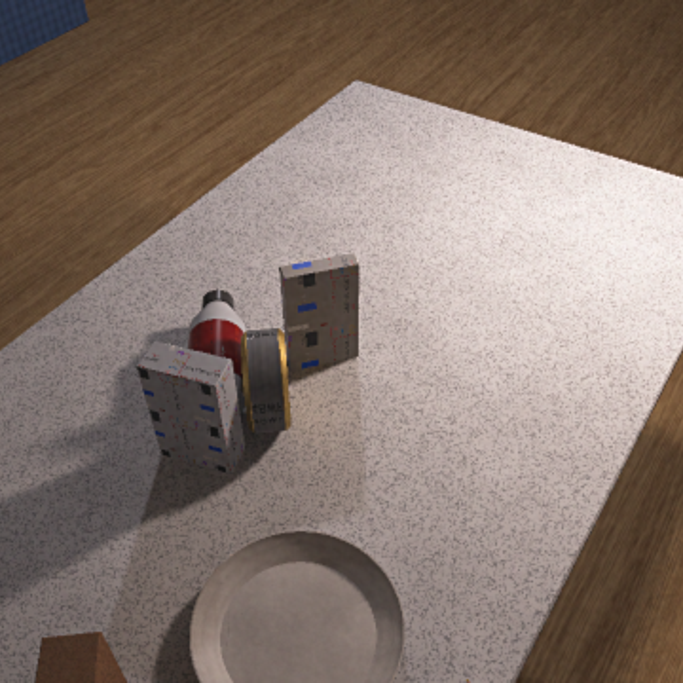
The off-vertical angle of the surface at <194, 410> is 0 deg.
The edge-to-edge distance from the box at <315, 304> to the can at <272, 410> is 0.008m.
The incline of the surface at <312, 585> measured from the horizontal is 0 deg.
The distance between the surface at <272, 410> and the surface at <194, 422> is 0.061m.
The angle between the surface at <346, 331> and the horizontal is 90 deg.
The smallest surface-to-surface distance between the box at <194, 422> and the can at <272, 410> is 0.005m.
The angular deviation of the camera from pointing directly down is 44 deg.
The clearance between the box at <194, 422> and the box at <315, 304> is 0.092m.
